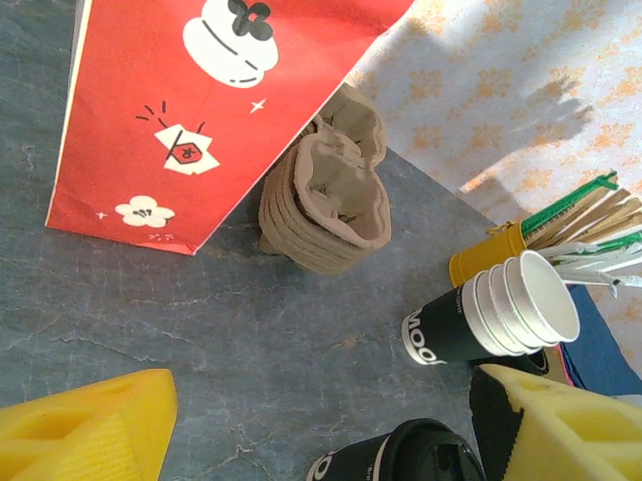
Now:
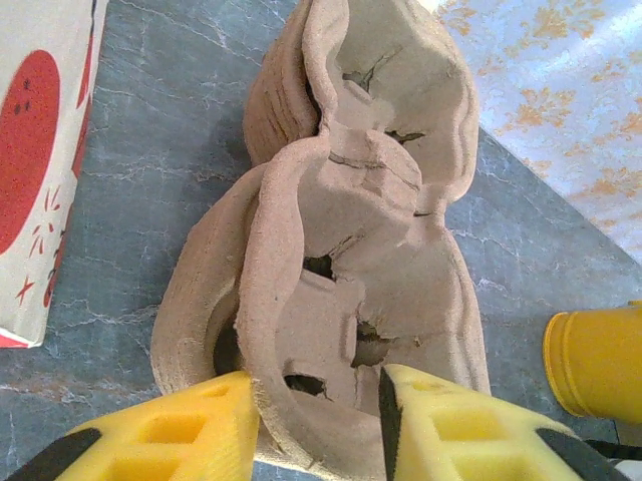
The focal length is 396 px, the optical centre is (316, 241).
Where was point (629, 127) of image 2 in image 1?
[474, 144]
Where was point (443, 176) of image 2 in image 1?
[371, 153]
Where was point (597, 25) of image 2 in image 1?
[440, 90]
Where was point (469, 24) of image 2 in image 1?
[376, 94]
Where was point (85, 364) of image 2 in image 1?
[224, 243]
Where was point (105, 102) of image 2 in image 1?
hidden
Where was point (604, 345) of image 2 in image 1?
[478, 258]
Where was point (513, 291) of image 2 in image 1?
[425, 239]
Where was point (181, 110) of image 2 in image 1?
hidden
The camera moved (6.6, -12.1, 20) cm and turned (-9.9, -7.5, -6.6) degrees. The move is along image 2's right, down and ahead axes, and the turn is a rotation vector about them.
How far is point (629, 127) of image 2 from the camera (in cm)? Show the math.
Same point in image 1: (474, 144)
Lens distortion: small
Without the rotation = (474, 144) rotated by (9.9, 7.5, 6.6) degrees = (565, 83)
Parallax in x = 565 − 629 = -64 px
Pixels from centre = 565 − 316 = 249 px
Depth = (focal length × move right − pixels from centre × move ahead) / parallax = (396 × 6.6 − 249 × 20) / (-64) = (2613.6 − 4980) / (-64) = -2366.4 / (-64) = 37.0 cm
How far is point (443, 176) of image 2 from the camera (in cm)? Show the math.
Same point in image 1: (371, 153)
Lens distortion: small
Without the rotation = (371, 153) rotated by (9.9, 7.5, 6.6) degrees = (445, 85)
Parallax in y = 85 − 176 = -91 px
Pixels from centre = 85 − 241 = -156 px
Depth = (focal length × move down − pixels from centre × move ahead) / parallax = (396 × (-12.1) − (-156) × 20) / (-91) = (-4791.6 − (-3120)) / (-91) = -1671.6 / (-91) = 18.4 cm
